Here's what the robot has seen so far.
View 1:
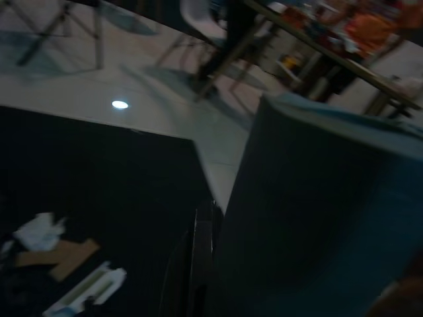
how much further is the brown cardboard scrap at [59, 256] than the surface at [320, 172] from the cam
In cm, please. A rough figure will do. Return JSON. {"estimate_cm": 63}
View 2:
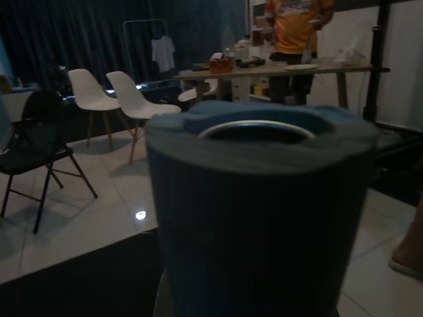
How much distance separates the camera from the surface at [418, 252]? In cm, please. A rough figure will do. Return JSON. {"estimate_cm": 109}
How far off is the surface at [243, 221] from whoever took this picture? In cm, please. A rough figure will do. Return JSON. {"estimate_cm": 7}
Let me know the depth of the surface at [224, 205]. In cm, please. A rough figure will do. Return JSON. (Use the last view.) {"estimate_cm": 7}
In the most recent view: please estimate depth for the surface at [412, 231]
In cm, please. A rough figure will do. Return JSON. {"estimate_cm": 108}
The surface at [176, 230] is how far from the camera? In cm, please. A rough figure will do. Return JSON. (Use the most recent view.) {"estimate_cm": 9}
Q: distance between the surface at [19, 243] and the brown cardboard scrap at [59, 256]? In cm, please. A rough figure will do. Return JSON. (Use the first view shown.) {"estimate_cm": 11}
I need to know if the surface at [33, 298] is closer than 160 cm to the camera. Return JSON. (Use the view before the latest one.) {"estimate": true}
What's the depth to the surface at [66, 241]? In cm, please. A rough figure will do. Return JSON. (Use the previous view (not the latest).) {"estimate_cm": 78}
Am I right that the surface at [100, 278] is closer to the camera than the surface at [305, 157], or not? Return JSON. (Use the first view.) {"estimate": false}
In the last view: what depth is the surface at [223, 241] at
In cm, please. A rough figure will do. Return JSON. {"estimate_cm": 7}
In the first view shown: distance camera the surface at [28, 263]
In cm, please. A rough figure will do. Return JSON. {"estimate_cm": 69}
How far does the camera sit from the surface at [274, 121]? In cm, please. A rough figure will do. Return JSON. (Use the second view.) {"estimate_cm": 9}
